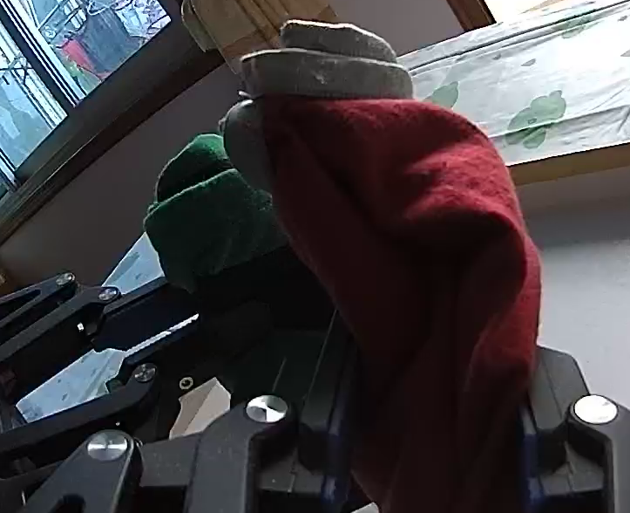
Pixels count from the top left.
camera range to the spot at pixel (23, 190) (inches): 73.7
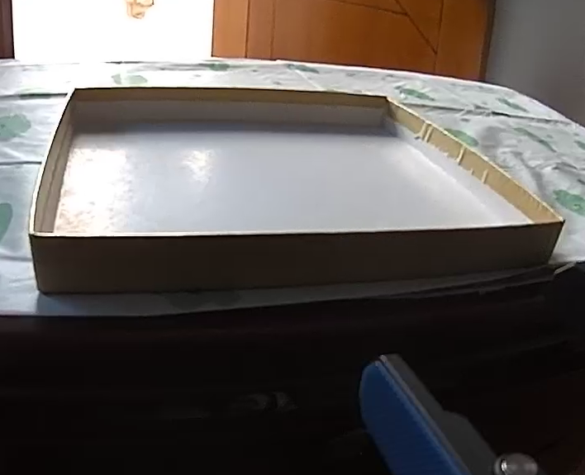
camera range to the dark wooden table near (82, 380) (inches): 8.2
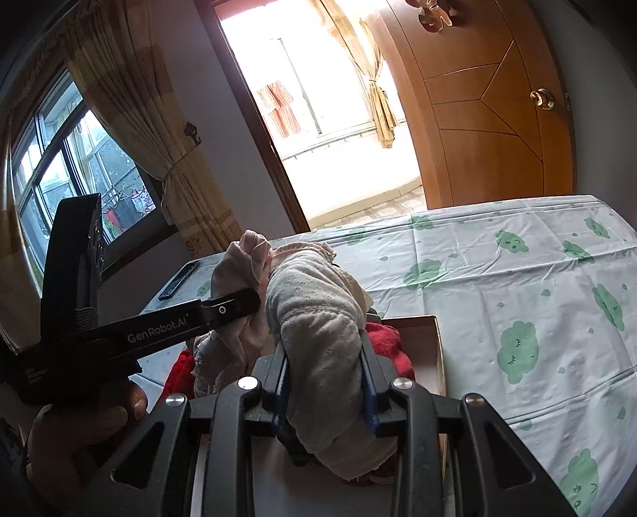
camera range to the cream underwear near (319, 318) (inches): 3.8
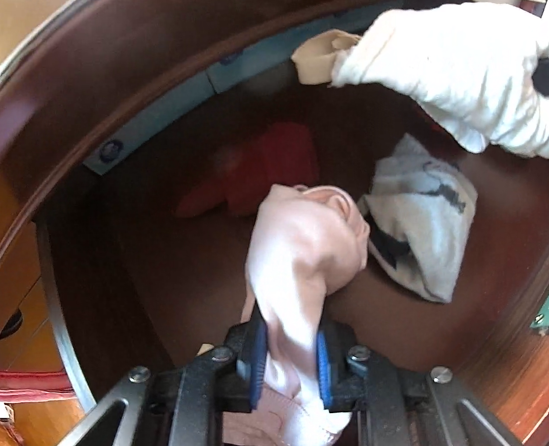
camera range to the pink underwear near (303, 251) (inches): 3.8
